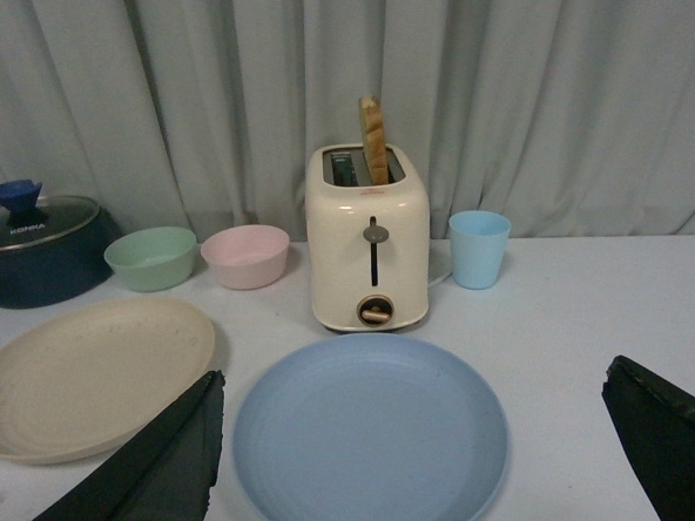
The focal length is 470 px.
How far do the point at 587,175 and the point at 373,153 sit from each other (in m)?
0.334

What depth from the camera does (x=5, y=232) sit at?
22.24 inches

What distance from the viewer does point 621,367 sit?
3.60 inches

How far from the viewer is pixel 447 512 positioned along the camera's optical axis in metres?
0.326

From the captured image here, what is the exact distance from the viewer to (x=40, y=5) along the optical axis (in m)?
0.532

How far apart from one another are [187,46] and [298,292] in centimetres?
33.1

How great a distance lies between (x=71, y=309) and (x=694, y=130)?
0.842 metres

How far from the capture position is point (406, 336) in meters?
0.520

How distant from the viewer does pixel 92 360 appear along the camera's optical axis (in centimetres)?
49.1

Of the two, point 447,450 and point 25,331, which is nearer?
point 447,450

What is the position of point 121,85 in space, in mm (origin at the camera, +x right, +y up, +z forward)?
(-280, 217, 584)

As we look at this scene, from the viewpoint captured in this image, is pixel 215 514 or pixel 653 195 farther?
pixel 653 195

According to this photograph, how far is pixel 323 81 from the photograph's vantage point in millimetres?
580

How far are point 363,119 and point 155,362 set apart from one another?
0.338m

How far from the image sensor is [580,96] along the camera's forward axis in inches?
23.40

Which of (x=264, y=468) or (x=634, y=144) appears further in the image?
(x=634, y=144)

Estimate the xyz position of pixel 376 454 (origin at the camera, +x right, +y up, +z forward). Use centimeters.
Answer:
(2.3, -15.9, 37.7)

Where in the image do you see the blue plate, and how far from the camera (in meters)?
(369, 437), 0.392 meters
